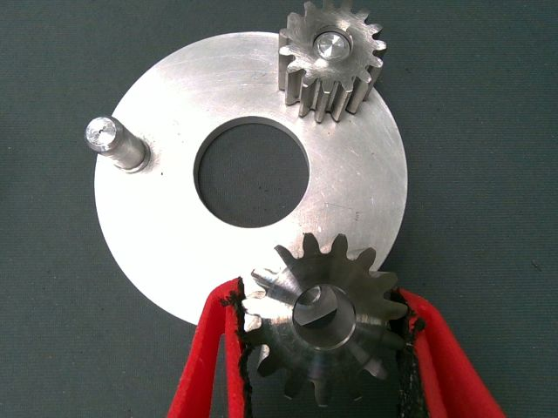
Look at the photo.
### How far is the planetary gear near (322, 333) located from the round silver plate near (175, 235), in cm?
7.8 centimeters.

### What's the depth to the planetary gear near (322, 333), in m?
0.085 meters.

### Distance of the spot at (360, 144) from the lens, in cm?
14.3 centimeters.

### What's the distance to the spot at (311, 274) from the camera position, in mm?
84 millimeters.

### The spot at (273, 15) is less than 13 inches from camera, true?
Yes.

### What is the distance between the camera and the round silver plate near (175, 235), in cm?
13.7 centimeters.

